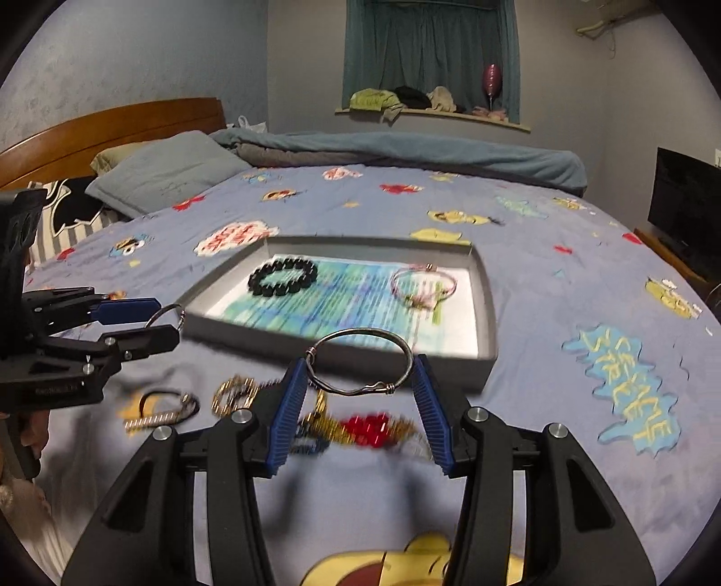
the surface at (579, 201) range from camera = 29 inches
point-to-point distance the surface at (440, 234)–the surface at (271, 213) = 15 inches
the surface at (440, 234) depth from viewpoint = 17 inches
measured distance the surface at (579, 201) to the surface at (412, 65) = 91 inches
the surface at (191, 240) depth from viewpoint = 19 inches
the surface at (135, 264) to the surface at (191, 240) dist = 5 inches
